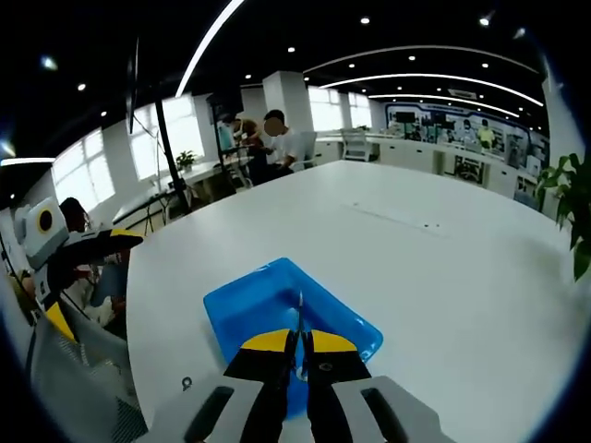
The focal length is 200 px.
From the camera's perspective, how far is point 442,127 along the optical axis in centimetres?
321.8

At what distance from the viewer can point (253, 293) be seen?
242 mm

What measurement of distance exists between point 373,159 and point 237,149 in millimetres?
1958

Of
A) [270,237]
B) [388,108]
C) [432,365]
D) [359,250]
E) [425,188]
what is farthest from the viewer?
[388,108]

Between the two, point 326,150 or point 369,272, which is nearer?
point 369,272

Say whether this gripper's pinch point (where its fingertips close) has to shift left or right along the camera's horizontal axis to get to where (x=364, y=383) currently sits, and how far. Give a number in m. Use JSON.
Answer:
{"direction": "right", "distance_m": 0.019}

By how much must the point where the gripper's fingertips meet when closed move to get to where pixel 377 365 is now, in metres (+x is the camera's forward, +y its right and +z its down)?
(0.032, 0.077, 0.073)

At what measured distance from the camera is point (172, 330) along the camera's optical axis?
216 mm

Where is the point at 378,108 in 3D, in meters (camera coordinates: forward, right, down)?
(5.674, 2.942, -4.679)

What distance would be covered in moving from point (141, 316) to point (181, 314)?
9.6 cm

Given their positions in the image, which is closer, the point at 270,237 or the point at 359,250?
the point at 359,250

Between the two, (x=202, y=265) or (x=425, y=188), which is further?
(x=425, y=188)

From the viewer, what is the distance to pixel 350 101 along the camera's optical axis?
501.2cm

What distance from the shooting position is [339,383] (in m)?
0.053

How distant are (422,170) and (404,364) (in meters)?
2.475

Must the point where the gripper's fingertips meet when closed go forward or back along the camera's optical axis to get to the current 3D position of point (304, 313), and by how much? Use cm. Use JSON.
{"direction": "forward", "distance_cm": 10.4}

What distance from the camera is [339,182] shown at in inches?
27.39

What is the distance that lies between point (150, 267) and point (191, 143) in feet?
13.459

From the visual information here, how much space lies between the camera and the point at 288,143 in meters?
1.898

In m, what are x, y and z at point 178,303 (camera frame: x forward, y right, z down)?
(0.267, -0.199, 0.114)

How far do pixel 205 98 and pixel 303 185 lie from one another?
4.289 metres

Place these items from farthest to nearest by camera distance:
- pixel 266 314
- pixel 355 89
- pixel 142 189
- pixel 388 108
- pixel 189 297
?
pixel 388 108 > pixel 355 89 > pixel 142 189 > pixel 189 297 > pixel 266 314

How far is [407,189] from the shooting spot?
22.37 inches

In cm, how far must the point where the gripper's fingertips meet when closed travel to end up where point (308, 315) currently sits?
10.7

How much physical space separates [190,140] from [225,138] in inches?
101.01

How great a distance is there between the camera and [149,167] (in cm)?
292.4

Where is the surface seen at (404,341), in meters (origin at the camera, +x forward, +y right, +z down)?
(0.173, 0.119, 0.119)
